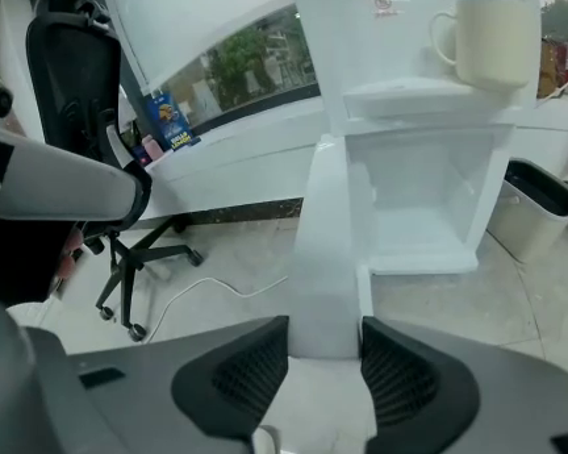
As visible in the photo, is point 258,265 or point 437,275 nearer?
point 437,275

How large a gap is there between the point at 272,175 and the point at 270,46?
596 mm

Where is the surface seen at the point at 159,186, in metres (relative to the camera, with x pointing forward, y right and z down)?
(0.991, -0.662, -0.206)

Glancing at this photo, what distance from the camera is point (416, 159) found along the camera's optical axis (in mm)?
399

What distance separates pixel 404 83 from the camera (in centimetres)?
17.8

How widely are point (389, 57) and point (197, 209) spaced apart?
3.349ft

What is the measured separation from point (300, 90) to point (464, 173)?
2.233 ft

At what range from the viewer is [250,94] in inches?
34.93

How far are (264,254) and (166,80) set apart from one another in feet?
3.689

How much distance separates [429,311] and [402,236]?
20.9 cm

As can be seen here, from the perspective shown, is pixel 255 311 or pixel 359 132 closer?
pixel 359 132

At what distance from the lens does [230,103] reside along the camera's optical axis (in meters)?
0.960

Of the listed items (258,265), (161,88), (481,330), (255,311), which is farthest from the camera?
(161,88)

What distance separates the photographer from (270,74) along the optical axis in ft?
2.571

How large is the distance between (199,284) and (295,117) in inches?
28.05

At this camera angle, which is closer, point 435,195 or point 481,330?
point 481,330

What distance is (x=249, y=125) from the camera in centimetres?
66.6

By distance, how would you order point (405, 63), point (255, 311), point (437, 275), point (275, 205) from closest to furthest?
point (405, 63) < point (437, 275) < point (255, 311) < point (275, 205)

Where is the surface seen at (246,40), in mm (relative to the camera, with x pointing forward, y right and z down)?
(692, -207, -820)

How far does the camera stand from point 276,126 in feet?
1.860

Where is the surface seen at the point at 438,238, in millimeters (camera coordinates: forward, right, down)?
(416, 396, 35)

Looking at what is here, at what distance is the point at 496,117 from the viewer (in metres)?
0.138

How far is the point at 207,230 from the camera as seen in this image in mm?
1052
